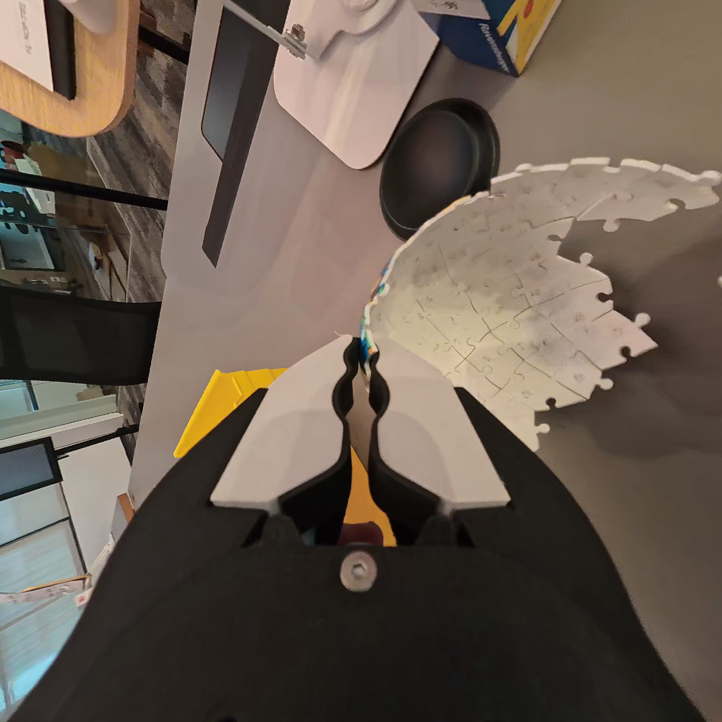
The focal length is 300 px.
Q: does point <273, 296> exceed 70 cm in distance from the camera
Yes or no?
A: no
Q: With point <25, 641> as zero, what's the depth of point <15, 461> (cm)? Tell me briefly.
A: Approximately -202.4 cm.
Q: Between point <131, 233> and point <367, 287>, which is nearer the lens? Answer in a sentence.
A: The closer one is point <367, 287>.
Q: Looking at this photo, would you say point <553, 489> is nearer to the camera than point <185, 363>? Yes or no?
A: yes
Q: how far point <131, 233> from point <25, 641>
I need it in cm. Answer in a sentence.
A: They're about 433.4 cm apart.
